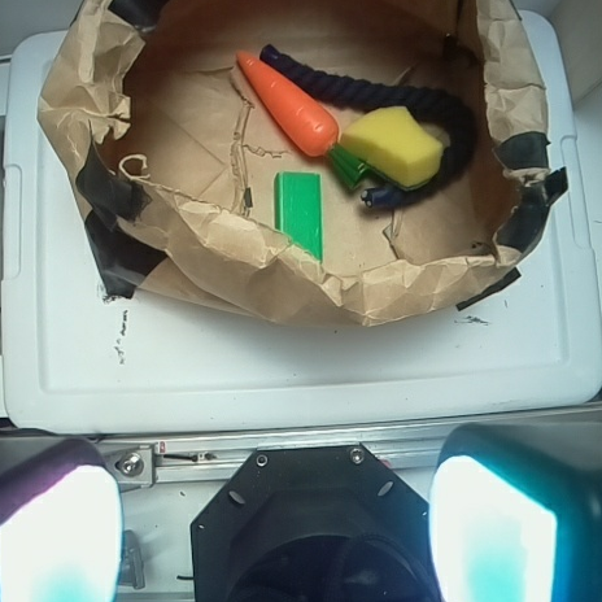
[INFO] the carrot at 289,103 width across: 2.6 cm
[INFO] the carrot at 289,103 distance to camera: 28.2 cm
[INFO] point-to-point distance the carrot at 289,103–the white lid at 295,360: 17.2 cm
